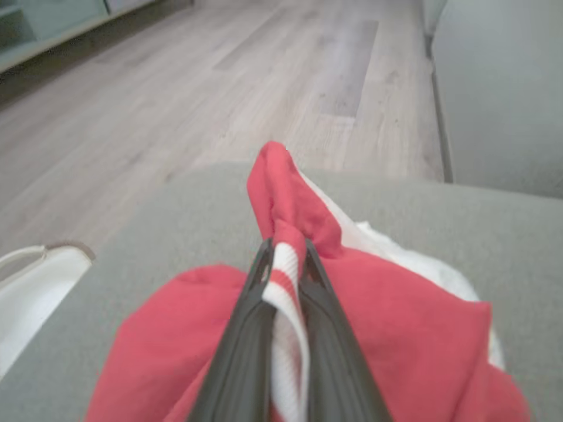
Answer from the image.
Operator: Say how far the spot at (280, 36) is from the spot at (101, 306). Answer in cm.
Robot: 189cm
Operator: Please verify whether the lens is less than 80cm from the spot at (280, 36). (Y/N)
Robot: N
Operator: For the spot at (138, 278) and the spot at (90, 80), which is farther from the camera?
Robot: The spot at (90, 80)
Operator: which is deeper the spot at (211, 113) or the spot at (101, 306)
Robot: The spot at (211, 113)
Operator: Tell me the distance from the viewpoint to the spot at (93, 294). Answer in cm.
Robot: 21cm
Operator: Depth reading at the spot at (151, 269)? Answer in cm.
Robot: 22cm
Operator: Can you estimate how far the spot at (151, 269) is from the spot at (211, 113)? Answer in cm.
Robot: 102cm
